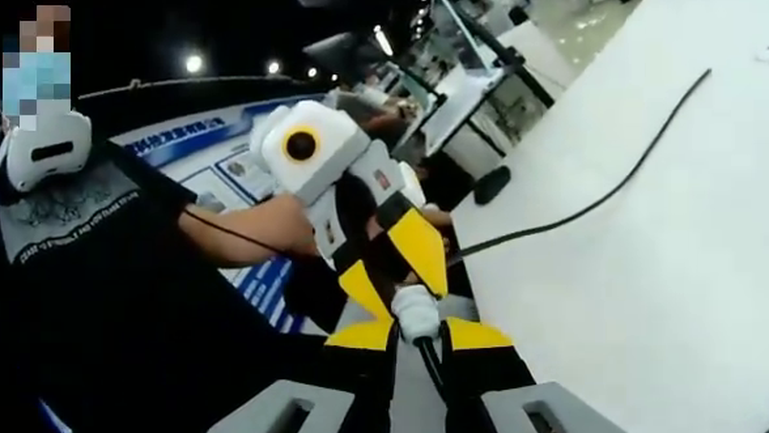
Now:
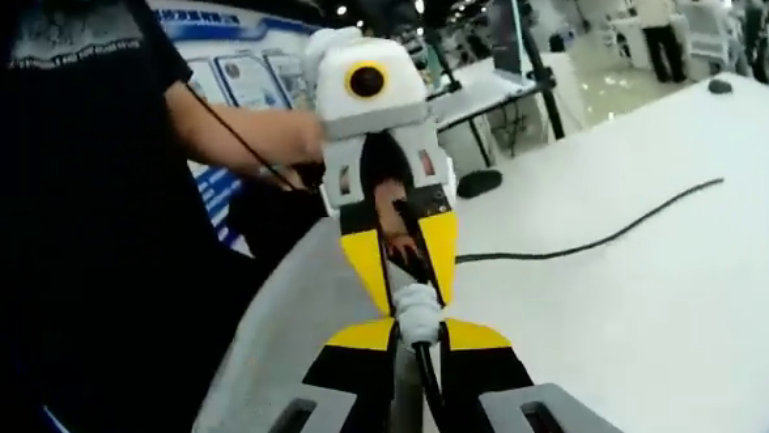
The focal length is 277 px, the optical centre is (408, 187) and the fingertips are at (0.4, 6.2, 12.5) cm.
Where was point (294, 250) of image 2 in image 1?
[343, 315]
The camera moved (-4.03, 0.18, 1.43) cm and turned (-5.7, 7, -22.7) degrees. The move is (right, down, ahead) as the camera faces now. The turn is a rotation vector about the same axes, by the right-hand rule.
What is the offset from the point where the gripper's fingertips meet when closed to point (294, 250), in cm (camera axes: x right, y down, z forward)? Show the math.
In image 1: (343, 315)
Lens distortion: too large to triangulate
Depth: about 31.1 cm
Right of the camera: about -13.8 cm
Down from the camera: about 7.7 cm
Offset = (right, down, depth) - fingertips = (-13.8, 7.7, 31.1) - (0.4, 6.2, 12.5) = (-14.2, 1.5, 18.6) cm
Would closing now pinch that exact spot? no
